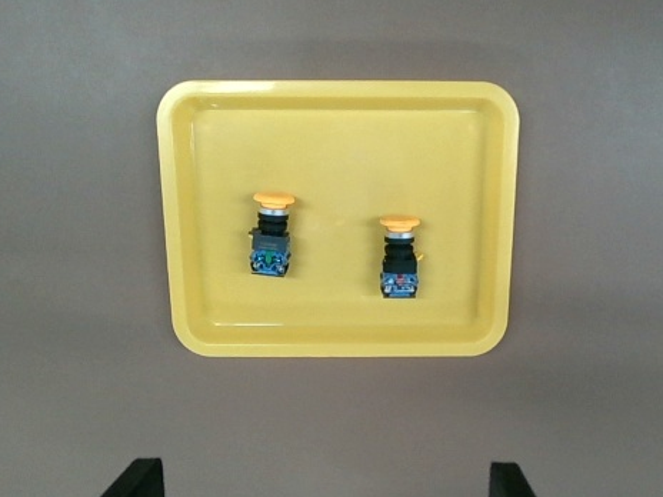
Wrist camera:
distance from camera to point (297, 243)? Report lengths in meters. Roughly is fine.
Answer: 0.56m.
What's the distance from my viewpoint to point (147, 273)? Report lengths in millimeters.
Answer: It's roughly 577mm from the lens.
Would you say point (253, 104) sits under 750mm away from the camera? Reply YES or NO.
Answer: YES
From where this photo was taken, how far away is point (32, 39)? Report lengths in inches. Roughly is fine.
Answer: Point (32, 39) sits about 21in away.
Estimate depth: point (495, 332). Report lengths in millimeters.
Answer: It's about 542mm away.
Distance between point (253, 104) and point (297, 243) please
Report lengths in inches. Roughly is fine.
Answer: ~5in
